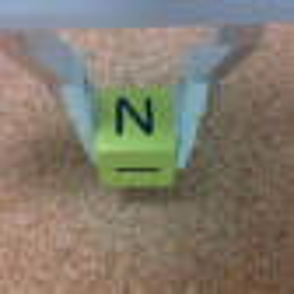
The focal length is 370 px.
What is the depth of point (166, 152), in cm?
15.6
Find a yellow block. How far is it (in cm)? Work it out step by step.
Location: (134, 141)
Endpoints: (96, 136), (173, 136)
Span in the image = 173 - 96 = 77 px
True span ≈ 3.3 cm
Depth = focal length * true span / span in the image = 370 * 3.3 / 77 = 15.9 cm
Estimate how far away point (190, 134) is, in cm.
16.3
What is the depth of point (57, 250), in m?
0.188
